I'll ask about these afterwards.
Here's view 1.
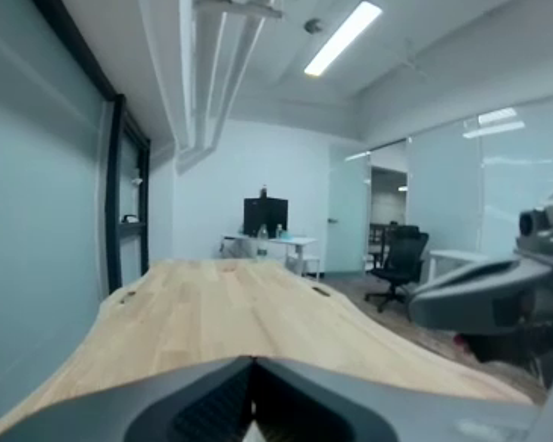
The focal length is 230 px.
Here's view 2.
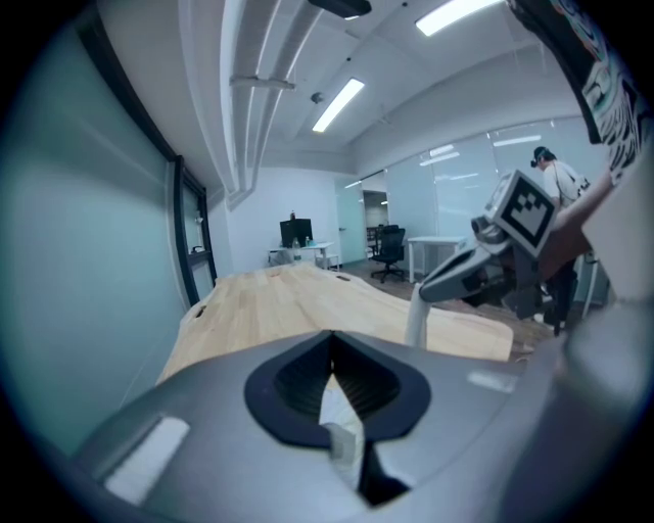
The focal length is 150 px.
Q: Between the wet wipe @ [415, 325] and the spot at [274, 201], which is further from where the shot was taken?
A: the spot at [274, 201]
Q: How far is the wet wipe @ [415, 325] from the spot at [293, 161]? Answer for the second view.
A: 3.86 m
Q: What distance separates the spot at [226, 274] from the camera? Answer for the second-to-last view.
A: 1.01 m
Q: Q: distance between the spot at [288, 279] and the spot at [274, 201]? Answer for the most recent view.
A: 2.68 m
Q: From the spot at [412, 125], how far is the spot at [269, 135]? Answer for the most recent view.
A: 3.03 m
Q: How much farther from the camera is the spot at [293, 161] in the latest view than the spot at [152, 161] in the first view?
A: 1.11 m
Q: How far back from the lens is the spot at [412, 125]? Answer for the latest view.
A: 2.25 m
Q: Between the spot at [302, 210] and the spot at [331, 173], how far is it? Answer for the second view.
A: 1.31 m
